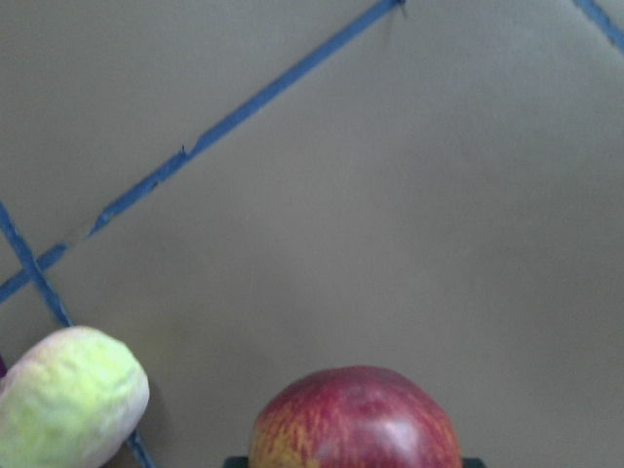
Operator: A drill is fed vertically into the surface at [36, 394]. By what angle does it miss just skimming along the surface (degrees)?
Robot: 82°.
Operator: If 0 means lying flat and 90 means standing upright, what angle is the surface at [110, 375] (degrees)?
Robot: 69°.
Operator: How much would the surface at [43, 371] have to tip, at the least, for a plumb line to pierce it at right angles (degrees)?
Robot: 28°.
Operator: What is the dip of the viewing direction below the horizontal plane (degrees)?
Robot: 81°.
